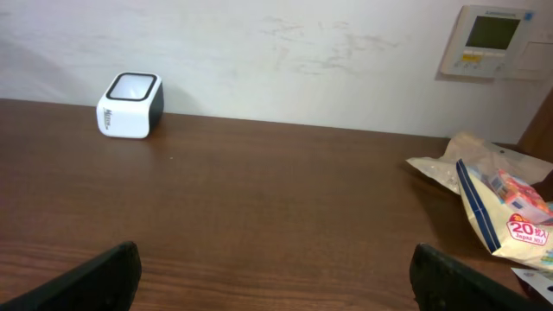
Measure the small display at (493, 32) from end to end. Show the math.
True size ≈ 7.8 cm
Edge pixels: (471, 31), (513, 34)
Apparent size = sqrt((513 - 471)^2 + (34 - 31)^2) = 42 px
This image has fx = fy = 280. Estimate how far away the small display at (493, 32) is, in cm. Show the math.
Distance from the camera = focal length * true size / apparent size = 280 * 7.8 / 42 = 52.0 cm
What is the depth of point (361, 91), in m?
0.59
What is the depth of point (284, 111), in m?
0.62
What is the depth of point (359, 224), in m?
0.36
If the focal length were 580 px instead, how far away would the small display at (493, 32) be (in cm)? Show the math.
Distance from the camera = focal length * true size / apparent size = 580 * 7.8 / 42 = 107.7 cm
